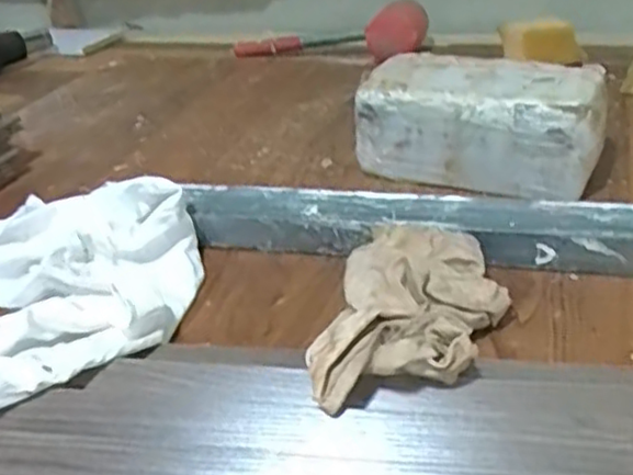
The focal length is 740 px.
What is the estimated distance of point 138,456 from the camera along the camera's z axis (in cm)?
43.4

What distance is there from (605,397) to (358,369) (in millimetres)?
146

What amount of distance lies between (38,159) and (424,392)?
2.064 feet

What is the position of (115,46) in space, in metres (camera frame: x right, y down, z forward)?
(-0.353, -0.336, 1.290)

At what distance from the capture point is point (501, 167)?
0.699 metres

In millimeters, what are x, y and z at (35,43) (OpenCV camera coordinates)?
(-491, -340, 1283)

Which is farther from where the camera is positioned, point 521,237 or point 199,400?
point 521,237

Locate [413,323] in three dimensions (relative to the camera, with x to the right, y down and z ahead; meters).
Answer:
(0.060, 0.053, 0.456)

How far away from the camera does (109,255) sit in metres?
0.621

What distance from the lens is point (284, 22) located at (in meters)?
1.375

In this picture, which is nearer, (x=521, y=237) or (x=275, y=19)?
(x=521, y=237)

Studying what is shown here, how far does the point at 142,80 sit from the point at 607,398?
88.7 centimetres

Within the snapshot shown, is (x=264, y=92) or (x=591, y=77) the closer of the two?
(x=591, y=77)

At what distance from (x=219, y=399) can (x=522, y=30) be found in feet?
2.471

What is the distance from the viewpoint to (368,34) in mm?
1096

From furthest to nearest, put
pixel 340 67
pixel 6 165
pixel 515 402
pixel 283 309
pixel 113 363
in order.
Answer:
pixel 340 67 → pixel 6 165 → pixel 283 309 → pixel 113 363 → pixel 515 402

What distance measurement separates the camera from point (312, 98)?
3.358 ft

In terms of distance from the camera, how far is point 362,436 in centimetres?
43.3

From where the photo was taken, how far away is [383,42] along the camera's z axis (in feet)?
3.554

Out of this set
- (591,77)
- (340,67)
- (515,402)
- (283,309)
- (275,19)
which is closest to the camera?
(515,402)

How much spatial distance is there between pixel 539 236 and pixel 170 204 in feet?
1.013

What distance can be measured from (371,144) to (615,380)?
0.385 metres

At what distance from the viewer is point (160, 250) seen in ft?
2.084
